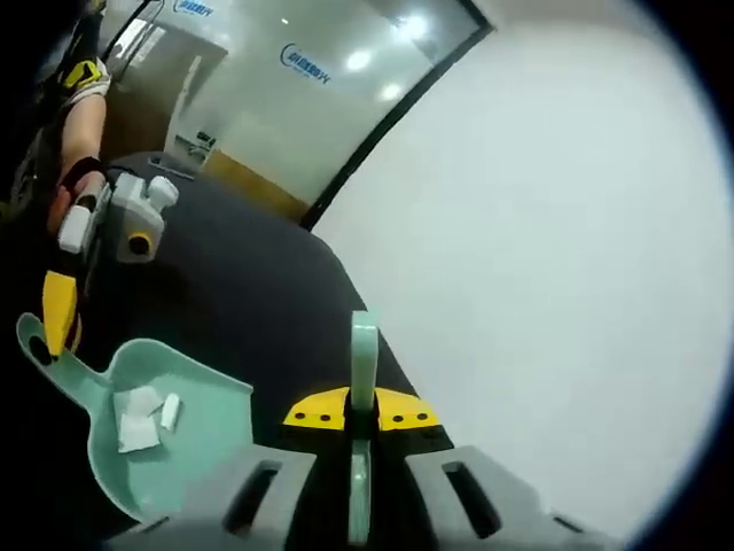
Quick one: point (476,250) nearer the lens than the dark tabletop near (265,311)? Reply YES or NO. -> NO.
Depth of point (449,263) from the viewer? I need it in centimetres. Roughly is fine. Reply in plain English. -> I'd estimate 46 centimeters.
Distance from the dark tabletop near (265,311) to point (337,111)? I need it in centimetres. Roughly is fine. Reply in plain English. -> Approximately 89 centimeters.
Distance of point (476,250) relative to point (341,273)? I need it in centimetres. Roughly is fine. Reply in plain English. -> Approximately 38 centimeters.
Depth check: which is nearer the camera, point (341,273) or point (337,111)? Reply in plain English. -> That would be point (341,273).
